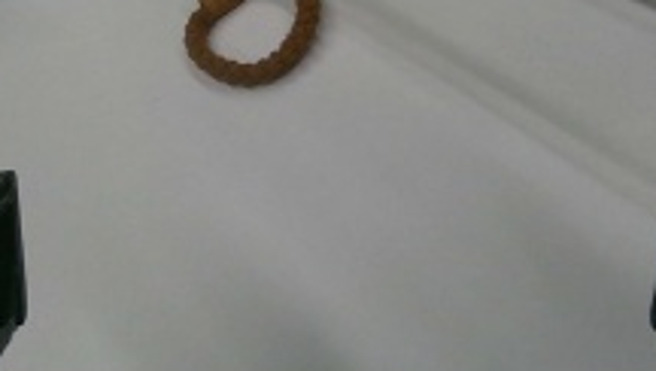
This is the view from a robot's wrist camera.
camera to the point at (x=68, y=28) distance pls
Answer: Approx. 259mm.
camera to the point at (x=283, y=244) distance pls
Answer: Approx. 193mm.
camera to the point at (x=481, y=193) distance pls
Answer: Approx. 196mm.
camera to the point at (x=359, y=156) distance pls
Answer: Approx. 207mm.
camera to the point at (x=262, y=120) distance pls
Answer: Approx. 220mm.
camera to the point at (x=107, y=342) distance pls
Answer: Approx. 183mm.
